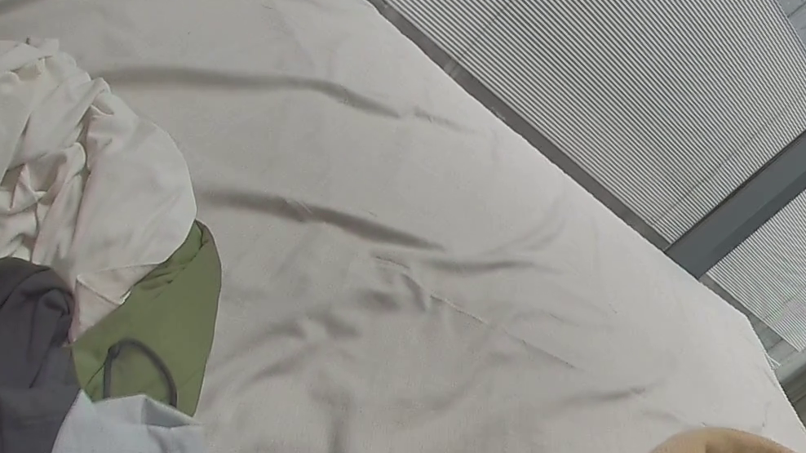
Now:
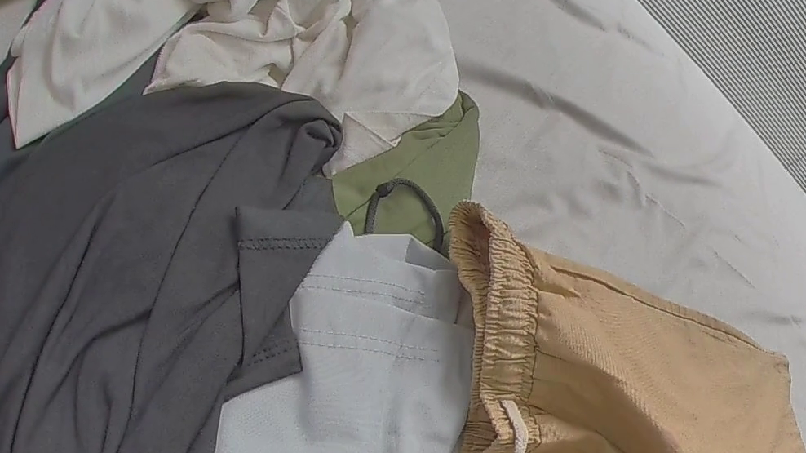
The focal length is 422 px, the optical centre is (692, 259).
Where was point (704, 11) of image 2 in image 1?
[525, 79]
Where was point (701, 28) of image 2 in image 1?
[524, 97]
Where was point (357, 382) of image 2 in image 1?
out of view
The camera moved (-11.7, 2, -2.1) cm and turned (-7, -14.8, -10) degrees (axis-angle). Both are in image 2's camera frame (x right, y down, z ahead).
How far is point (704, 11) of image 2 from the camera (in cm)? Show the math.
In image 1: (525, 79)
Lens distortion: too large to triangulate
Depth by eye ≈ 110.8 cm
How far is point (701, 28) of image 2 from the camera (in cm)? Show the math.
In image 1: (524, 97)
Lens distortion: too large to triangulate
Depth by eye ≈ 114.2 cm
